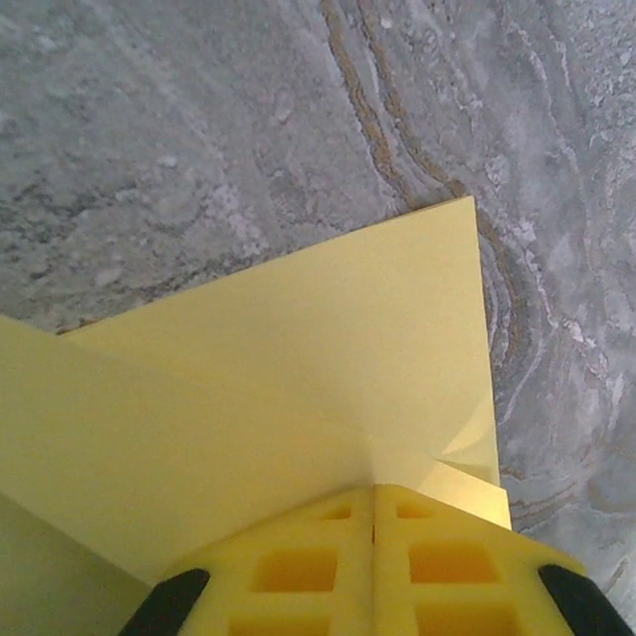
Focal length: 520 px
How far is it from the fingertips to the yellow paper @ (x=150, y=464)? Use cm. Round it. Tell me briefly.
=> Right now, the yellow paper @ (x=150, y=464) is 4 cm from the gripper tips.
